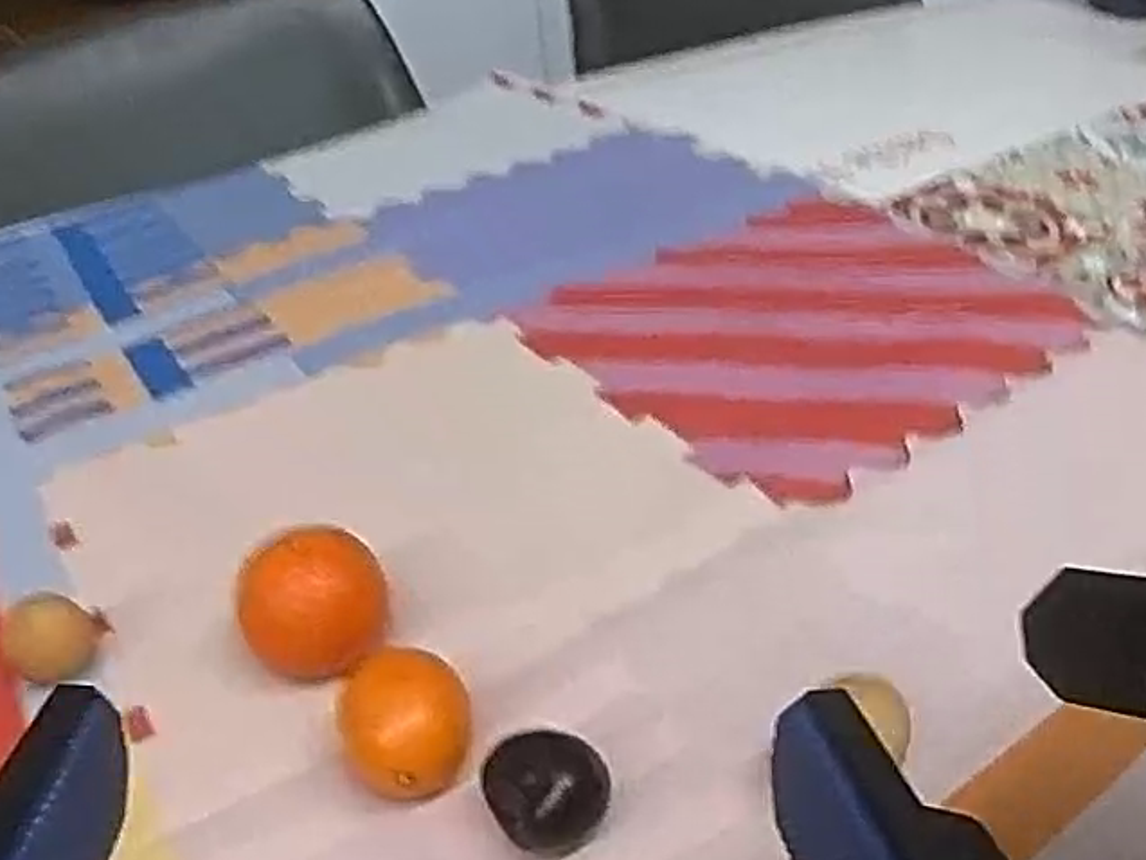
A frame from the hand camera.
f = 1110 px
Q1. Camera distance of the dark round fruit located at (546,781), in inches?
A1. 8.6

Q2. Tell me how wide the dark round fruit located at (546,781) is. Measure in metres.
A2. 0.025

